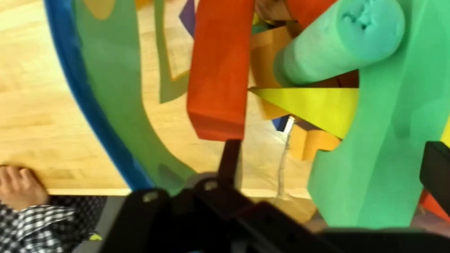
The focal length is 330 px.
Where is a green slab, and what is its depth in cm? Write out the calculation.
Pixel: (365, 187)
Edges: (359, 96), (443, 127)
Apparent span = √((443 − 359)² + (127 − 96)²) = 90 px
Actual span ≈ 5.0 cm
Depth = focal length × actual span ÷ apparent span = 330 × 5.0 ÷ 90 = 18.3 cm
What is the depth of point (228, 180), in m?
0.120
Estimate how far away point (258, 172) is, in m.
0.541
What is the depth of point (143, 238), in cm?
8.7
